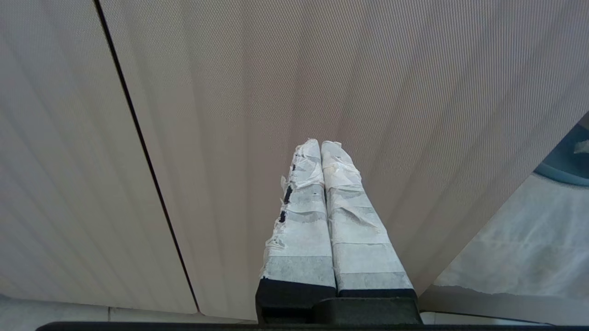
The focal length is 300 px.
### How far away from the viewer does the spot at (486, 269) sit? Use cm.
46.9 cm

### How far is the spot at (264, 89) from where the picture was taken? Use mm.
264 mm

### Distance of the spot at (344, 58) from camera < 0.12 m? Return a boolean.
false

